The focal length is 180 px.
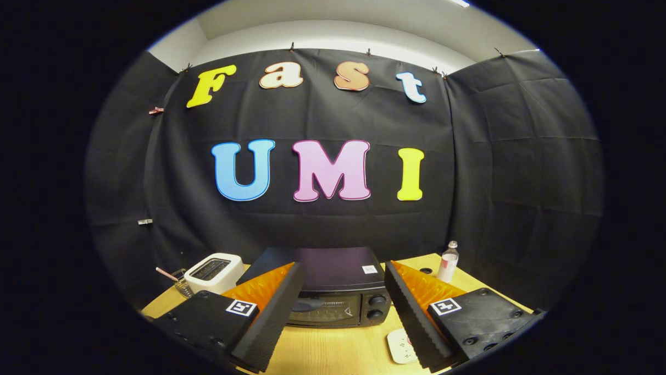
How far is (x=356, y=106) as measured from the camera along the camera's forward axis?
0.857 meters

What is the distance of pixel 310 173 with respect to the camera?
81.4 centimetres

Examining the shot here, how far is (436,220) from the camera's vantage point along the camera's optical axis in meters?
0.935

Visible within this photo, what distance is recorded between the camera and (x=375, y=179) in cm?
86.7

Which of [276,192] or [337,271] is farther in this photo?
[276,192]

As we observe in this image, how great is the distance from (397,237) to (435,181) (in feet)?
1.430

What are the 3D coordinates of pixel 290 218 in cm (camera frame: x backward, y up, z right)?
(-79.9, -16.2, -19.3)

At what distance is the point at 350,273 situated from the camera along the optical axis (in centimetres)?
35.8

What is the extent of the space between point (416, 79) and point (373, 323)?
148.6cm

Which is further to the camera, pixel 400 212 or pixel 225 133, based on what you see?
pixel 400 212

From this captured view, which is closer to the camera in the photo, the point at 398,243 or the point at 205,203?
the point at 205,203

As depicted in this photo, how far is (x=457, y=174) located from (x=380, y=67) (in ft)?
3.102

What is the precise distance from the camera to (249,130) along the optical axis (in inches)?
30.06

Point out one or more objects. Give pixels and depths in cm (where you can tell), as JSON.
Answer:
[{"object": "table", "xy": [327, 354]}, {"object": "square black-and-white marker", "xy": [242, 307], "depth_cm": 6.0}]

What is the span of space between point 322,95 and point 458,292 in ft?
3.189

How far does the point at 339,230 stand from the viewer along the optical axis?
0.833m

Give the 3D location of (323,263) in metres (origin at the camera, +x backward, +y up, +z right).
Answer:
(-0.420, -0.221, -0.027)

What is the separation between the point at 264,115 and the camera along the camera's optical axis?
2.537 ft
